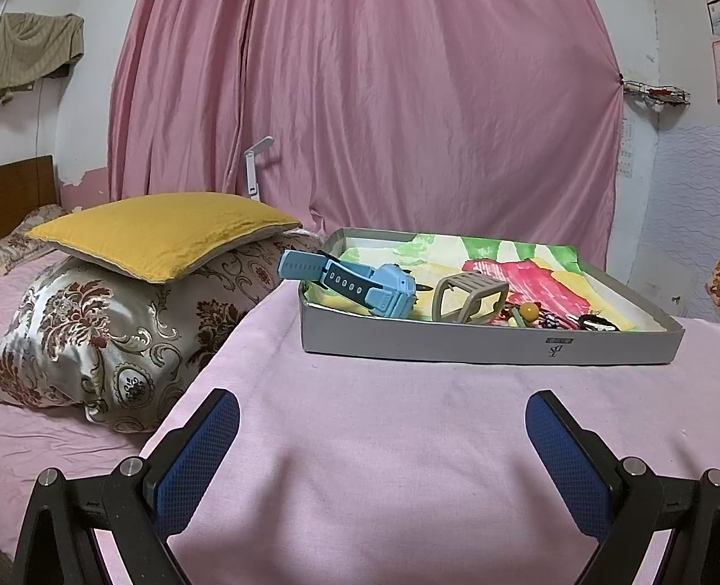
### Quick one: the amber bead located at (527, 309) nearer the lens than the shallow grey tray located at (490, 344)? Reply YES or NO.
NO

### Report the depth value at point (206, 167). Use inches.
54.5

### I need to know: is the blue watch located at (354, 283) over 14 in from the camera? Reply YES or NO.
NO

### What's the distance to point (452, 77) from the camera position (inches)?
42.7

